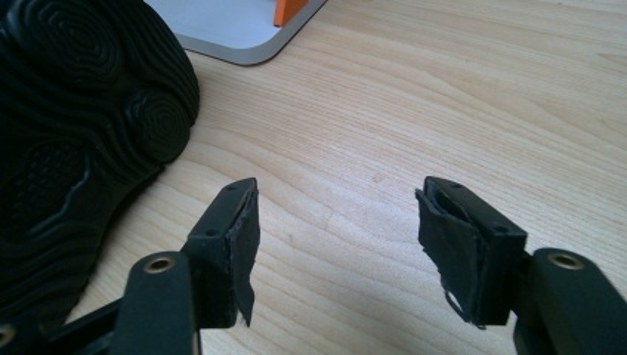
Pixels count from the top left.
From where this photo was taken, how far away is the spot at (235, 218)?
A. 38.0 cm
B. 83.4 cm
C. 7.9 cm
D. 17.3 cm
C.
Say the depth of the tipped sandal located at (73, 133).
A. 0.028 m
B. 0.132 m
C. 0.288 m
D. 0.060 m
B.
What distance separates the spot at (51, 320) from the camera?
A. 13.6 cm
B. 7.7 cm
A.
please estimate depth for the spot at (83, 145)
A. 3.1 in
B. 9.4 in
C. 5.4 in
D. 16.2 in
C.
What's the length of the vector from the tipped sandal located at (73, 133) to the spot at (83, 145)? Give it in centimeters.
0.6 cm
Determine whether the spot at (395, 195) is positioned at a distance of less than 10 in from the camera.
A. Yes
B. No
A.
